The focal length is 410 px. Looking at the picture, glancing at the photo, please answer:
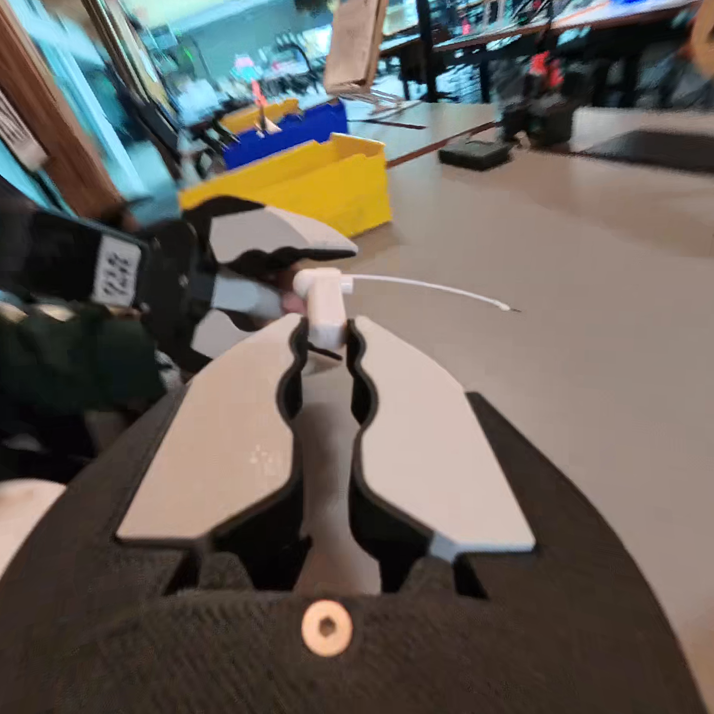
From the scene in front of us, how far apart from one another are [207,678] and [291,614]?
0.011m

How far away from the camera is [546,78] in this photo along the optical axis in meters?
0.687

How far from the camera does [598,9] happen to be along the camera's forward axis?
191.5 cm

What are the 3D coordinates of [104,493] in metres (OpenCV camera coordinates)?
(-0.044, 0.023, 0.068)

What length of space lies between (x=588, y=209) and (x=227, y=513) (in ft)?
1.721

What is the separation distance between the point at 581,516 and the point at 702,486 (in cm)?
20.1

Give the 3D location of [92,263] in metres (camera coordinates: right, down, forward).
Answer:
(-0.148, -0.052, 0.216)

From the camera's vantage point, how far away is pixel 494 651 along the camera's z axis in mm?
51

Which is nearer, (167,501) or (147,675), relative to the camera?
(147,675)

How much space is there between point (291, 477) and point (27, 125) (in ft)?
6.591

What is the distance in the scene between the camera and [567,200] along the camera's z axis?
1.645ft

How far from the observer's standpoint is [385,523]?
0.237 feet

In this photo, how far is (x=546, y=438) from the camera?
0.261m

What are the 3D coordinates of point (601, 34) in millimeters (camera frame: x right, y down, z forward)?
(1049, -1412, 1833)

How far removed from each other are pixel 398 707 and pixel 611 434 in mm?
252

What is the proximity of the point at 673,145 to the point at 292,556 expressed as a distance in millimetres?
654

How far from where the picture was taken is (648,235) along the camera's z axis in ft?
1.324

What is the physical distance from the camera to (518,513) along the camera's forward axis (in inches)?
2.85

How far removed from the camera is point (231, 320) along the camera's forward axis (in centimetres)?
21.3
